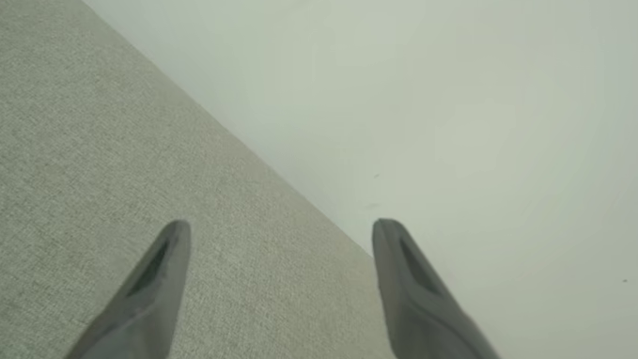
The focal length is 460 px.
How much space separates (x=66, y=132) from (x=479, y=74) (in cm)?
49.5

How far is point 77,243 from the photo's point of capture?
0.212 m

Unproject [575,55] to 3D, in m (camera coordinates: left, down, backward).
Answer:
(-0.312, -0.149, -0.588)

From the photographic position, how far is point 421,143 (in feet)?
2.076

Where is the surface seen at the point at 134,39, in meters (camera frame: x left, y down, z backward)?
(0.229, -0.176, -0.562)

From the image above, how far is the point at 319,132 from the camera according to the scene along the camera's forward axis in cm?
62.2

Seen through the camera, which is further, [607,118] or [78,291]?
[607,118]

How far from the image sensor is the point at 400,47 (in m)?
0.578

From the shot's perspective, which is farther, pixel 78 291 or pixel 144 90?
pixel 144 90

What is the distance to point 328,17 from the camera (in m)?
0.561

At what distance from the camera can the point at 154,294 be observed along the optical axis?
3.09 inches

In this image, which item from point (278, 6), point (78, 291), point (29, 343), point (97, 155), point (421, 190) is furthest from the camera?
point (421, 190)

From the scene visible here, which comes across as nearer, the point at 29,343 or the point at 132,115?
the point at 29,343

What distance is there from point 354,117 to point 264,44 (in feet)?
0.490

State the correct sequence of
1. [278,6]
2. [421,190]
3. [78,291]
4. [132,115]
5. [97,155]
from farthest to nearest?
1. [421,190]
2. [278,6]
3. [132,115]
4. [97,155]
5. [78,291]

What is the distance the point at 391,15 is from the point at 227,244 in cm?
38.1

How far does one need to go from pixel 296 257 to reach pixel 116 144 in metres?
0.164

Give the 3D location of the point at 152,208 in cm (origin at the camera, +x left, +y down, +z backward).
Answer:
(10.1, 1.7, -26.9)

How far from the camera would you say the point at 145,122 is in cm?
33.0

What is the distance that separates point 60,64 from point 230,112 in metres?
0.313

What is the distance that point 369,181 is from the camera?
25.82 inches

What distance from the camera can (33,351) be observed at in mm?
165

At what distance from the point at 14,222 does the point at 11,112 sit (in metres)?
0.076
